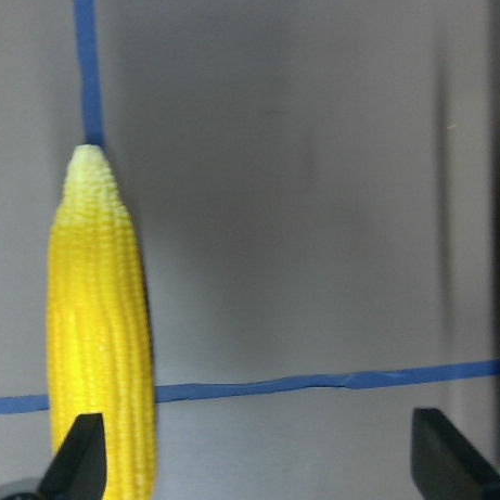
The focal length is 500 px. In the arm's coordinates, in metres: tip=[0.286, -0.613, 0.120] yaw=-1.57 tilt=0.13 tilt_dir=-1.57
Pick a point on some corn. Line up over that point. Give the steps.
Corn: at (98, 332)
Spot straight below the gripper: (214, 325)
Error right in the picture ≈ -0.059 m
Error up in the picture ≈ 0.006 m
Picture right, in the arm's axes = (cos(yaw), sin(yaw)) = (cos(-1.57), sin(-1.57)) = (0.001, -1.000)
Picture up, in the arm's axes = (-sin(yaw), cos(yaw)) = (1.000, 0.001)
Move = error right × picture right + error up × picture up = -0.059 × (0.001, -1.000) + 0.006 × (1.000, 0.001) = (0.006, 0.059) m
New position = tip + move = (0.286, -0.613) + (0.006, 0.059) = (0.292, -0.554) m
Length of the move = √(0.006² + 0.059²) = 0.059 m
Lined up before the move (within 0.02 m)? 0.059 ≥ 0.02, so no
